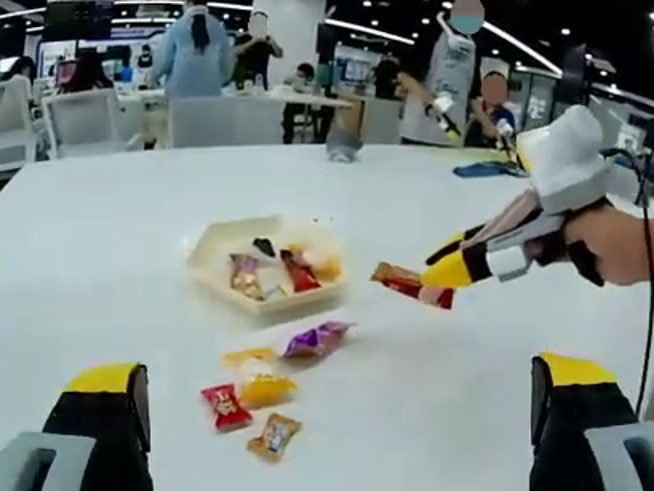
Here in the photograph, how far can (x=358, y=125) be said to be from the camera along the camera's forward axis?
478.3cm

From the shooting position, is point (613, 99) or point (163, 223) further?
point (613, 99)

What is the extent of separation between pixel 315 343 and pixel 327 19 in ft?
20.801

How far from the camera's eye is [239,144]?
116.3cm

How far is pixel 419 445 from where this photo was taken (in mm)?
244

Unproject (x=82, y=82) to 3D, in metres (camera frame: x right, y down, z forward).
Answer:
(-1.428, -0.884, 1.406)

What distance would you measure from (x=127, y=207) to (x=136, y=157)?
0.363 meters

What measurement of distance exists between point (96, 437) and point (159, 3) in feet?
23.760

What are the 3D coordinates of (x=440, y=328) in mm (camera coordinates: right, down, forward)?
(135, 102, 385)

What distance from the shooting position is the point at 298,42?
4995 mm

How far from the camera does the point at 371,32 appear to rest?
5.211m

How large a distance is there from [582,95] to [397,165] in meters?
1.474

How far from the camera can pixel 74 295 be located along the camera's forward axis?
33.3 cm

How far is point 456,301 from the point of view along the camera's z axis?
17.21 inches

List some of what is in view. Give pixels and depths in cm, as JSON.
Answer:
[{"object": "tray", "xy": [213, 275], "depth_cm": 41.0}, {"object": "bar", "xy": [405, 283], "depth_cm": 31.4}]

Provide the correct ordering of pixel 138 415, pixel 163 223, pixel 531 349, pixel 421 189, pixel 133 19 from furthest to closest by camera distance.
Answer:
pixel 133 19, pixel 421 189, pixel 163 223, pixel 531 349, pixel 138 415

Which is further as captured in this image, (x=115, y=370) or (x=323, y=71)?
(x=323, y=71)

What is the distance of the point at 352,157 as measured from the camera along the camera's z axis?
40.87 inches
